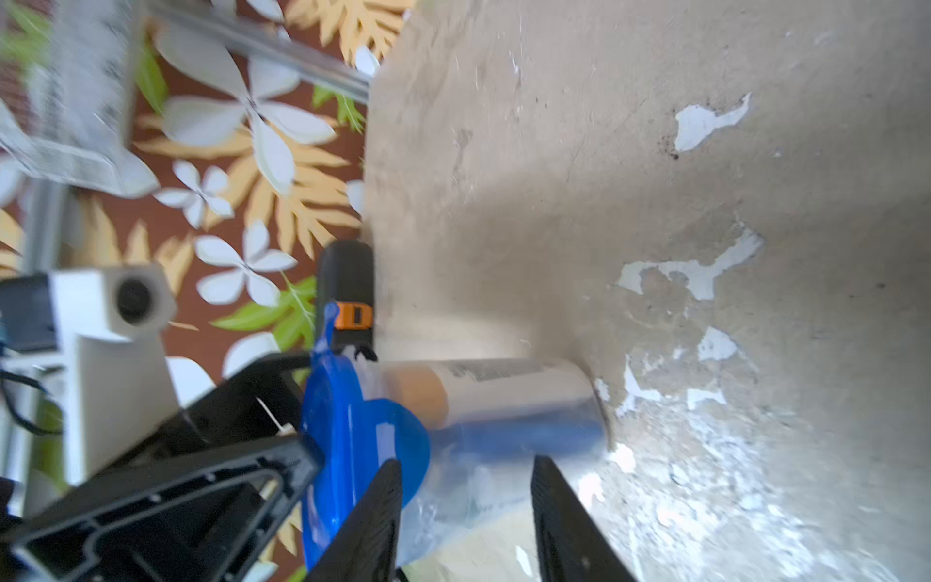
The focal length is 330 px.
Input: Operator check: the lid at column 363, row 433 left or right of TCP?
Output: left
